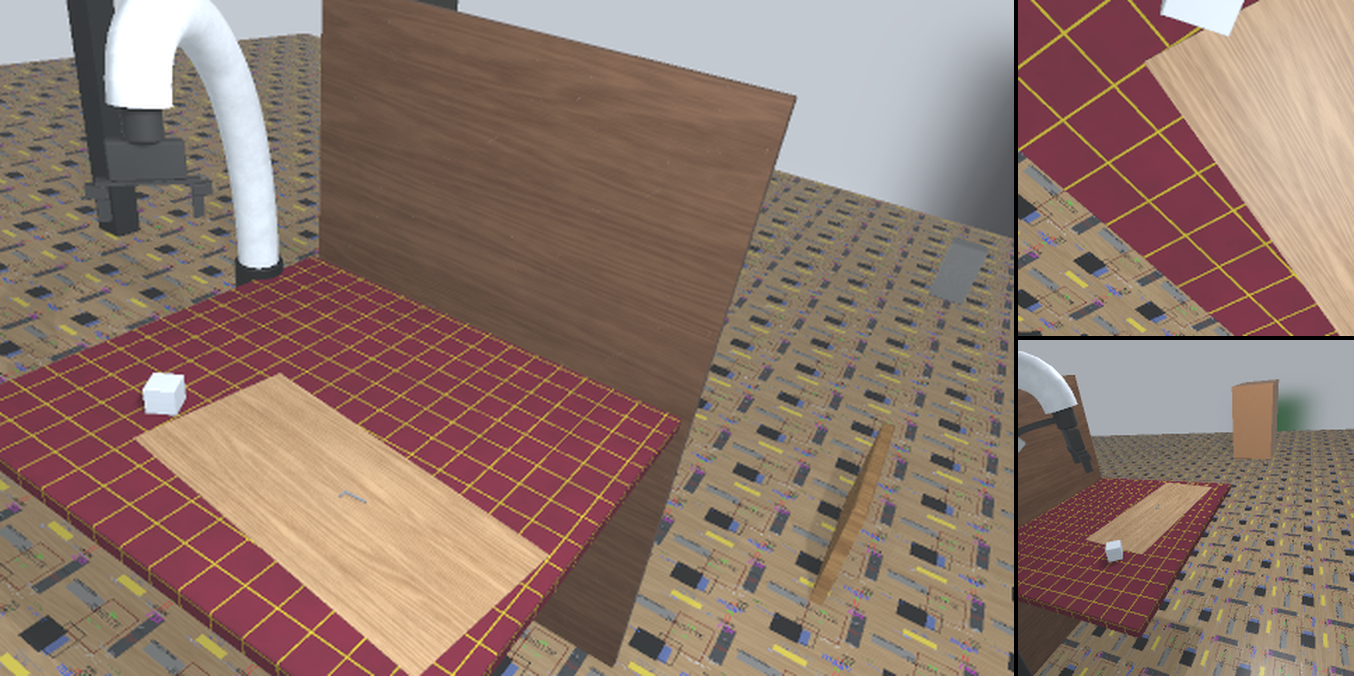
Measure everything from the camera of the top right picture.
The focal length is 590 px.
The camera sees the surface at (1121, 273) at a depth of 154.5 centimetres.
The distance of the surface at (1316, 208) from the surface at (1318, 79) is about 12.4 centimetres.
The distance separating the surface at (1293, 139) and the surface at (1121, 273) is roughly 116.9 centimetres.
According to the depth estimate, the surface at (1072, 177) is 47.0 centimetres from the camera.
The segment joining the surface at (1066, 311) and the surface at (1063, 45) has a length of 136.2 centimetres.
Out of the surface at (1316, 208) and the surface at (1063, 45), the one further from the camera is the surface at (1316, 208).
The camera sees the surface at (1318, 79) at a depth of 40.9 centimetres.
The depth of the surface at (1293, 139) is 44.2 centimetres.
